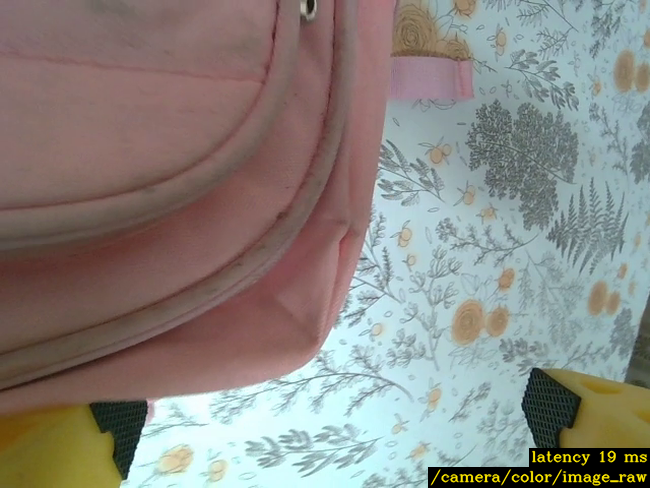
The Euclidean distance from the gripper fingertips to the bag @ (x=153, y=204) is 6.5 cm.
